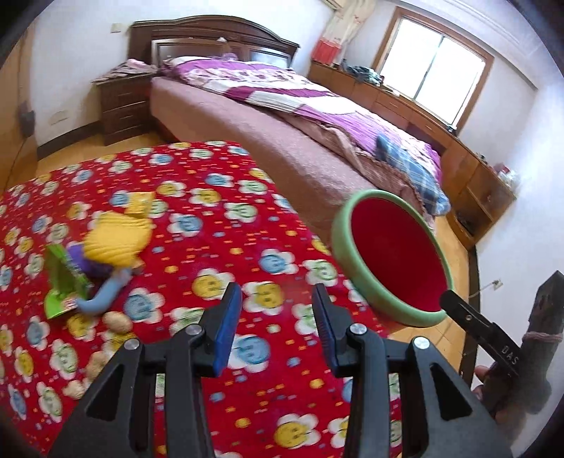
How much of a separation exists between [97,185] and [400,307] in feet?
1.453

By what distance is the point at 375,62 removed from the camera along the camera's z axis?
2.250m

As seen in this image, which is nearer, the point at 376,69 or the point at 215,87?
the point at 215,87

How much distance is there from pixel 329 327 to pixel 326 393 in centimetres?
12.7

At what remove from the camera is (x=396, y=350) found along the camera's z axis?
0.221 ft

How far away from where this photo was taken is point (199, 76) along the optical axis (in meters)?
1.081

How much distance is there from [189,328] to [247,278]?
13.9 centimetres

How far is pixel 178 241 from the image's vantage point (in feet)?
0.725

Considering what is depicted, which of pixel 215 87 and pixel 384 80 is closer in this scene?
pixel 215 87

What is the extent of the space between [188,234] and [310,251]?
0.142m

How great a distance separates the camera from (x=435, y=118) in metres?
2.075

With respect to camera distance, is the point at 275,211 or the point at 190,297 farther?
the point at 275,211

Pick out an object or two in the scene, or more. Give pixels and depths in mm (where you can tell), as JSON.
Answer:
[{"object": "green packet", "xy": [63, 282]}, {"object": "red flowered cloth", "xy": [212, 218], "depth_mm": 256}, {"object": "small yellow wrapper", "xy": [139, 204], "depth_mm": 218}, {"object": "dark nightstand", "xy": [123, 106], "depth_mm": 1065}, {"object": "bed", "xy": [282, 116], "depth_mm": 897}]

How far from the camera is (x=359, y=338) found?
71mm

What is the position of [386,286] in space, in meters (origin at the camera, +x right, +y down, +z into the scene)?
(0.243, 0.123, 0.443)

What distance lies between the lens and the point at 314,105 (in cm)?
112.4

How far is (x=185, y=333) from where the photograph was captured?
0.235 ft

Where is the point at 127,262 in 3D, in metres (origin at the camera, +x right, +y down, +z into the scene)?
(-0.133, 0.026, 0.155)
